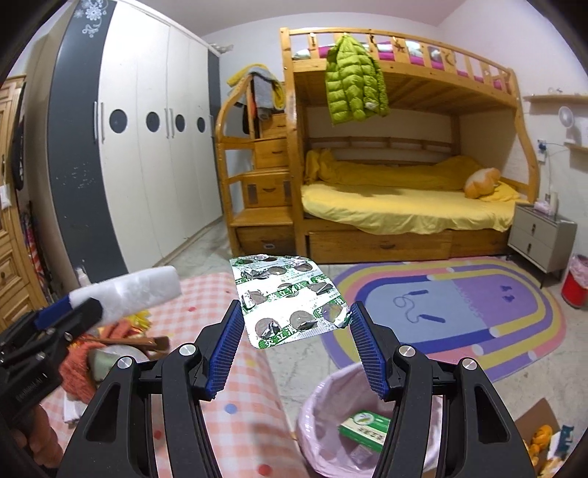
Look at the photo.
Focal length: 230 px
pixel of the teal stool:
Not found
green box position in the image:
363,430
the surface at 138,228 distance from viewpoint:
127 cm
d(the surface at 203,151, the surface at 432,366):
248 cm
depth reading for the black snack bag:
No black snack bag in this image
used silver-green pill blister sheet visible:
Yes
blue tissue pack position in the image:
Not in the image
